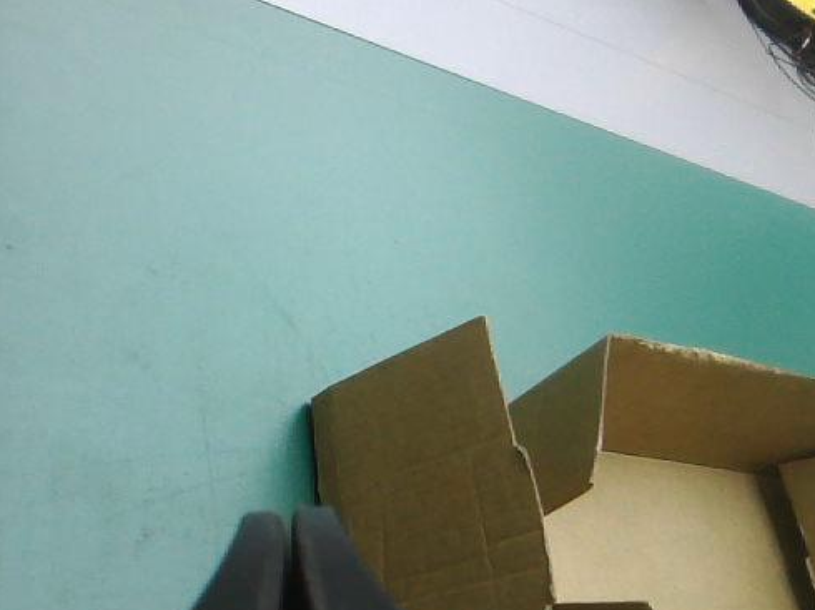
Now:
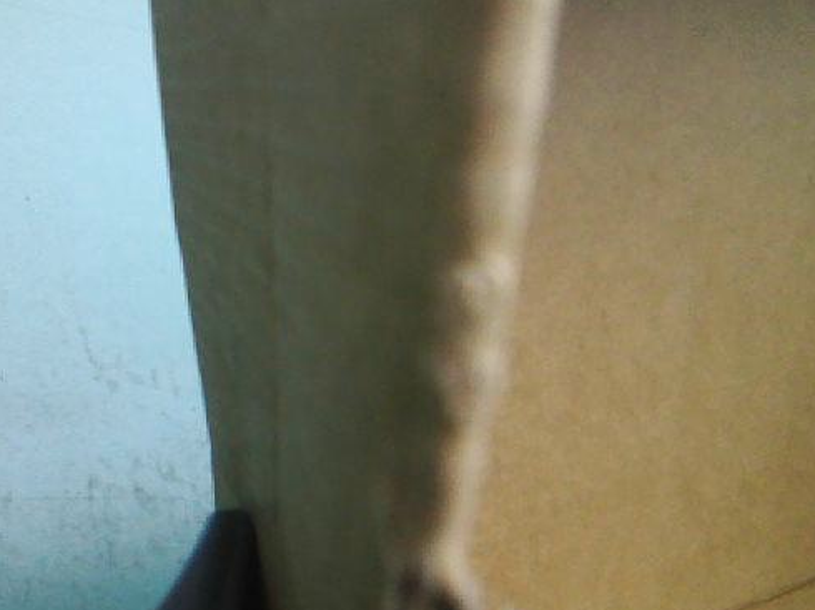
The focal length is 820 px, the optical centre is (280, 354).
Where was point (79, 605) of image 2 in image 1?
hidden
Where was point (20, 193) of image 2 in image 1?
[396, 242]
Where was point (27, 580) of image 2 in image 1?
hidden
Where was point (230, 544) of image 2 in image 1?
on the gripper
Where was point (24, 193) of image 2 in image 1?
[398, 242]
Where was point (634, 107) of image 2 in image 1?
out of view
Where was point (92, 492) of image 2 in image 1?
hidden
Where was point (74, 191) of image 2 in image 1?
[428, 245]
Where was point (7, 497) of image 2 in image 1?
hidden
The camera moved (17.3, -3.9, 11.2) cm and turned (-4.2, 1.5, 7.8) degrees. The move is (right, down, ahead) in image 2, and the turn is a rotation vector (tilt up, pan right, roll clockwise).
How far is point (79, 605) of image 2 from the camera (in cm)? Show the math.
Same point in image 1: hidden, so can't triangulate
Depth ≈ 31.6 cm
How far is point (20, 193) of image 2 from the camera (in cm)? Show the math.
Same point in image 1: (396, 242)
Lens distortion: small
Corrected for the turn = (396, 242) rotated by (4.2, -1.5, -7.8) degrees = (355, 167)
Parallax in x = 355 - 20 = 335 px
Pixels from centre = 355 - 280 = 75 px
Depth = (focal length × move right - pixels from centre × move ahead) / parallax = (820 × 17.3 - 75 × 11.2) / 335 = (14186 - 840) / 335 = 13346 / 335 = 39.8 cm
